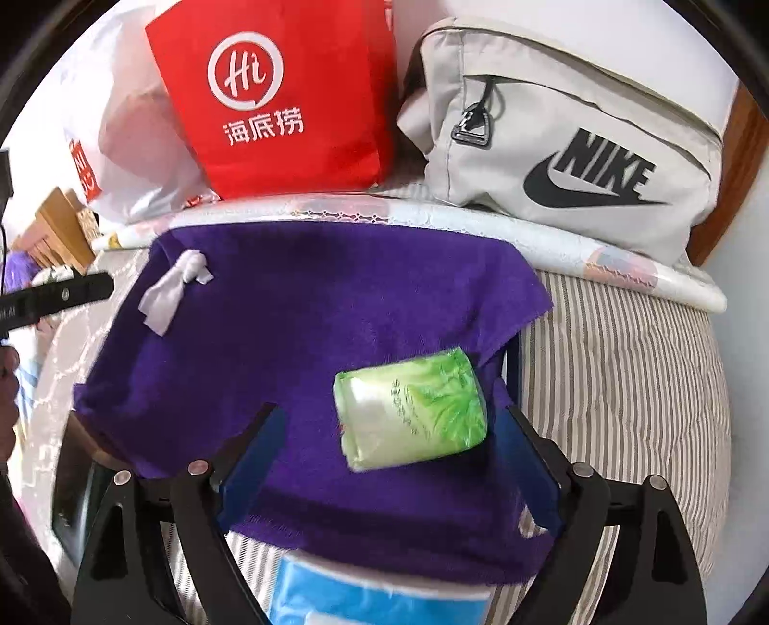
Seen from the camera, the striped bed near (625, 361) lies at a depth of 18.1 cm.
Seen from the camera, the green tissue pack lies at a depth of 14.8 cm.
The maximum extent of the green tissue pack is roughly 7.8 cm.
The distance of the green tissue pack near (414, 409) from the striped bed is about 18.0 cm.
